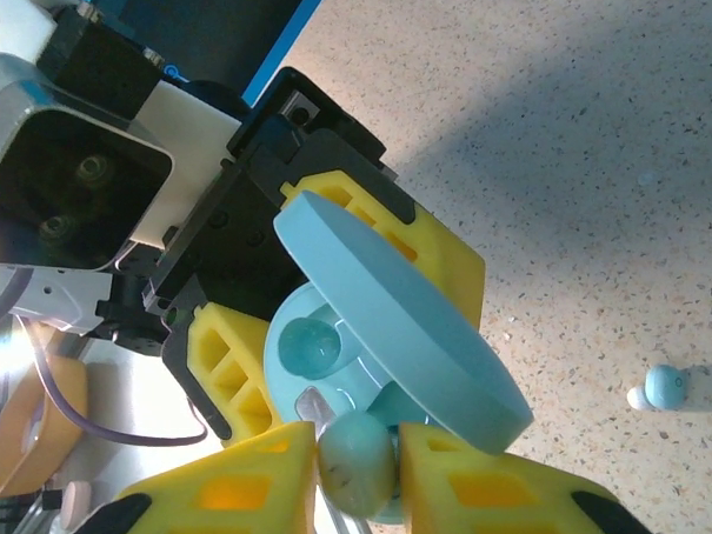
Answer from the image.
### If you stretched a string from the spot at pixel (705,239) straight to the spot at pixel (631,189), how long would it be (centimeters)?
Best guess: 4.7 cm.

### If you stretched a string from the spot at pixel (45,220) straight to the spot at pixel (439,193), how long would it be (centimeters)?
Best guess: 29.2 cm.

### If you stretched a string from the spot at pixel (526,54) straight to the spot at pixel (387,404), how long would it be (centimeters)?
Best guess: 32.5 cm.

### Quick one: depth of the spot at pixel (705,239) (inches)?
Approximately 9.2 in.

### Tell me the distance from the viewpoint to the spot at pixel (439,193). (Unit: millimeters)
I'd estimate 359 mm.

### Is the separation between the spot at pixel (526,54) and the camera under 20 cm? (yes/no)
no

